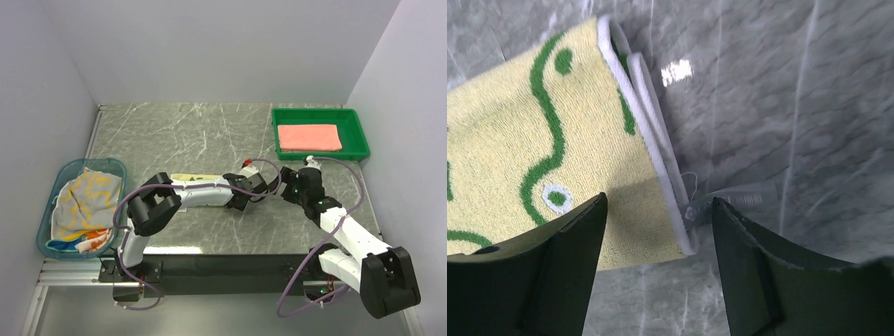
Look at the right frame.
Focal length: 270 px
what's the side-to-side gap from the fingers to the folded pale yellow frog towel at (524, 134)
left by 7.6 cm

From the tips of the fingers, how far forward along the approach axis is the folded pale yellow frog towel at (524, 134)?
3.1 cm

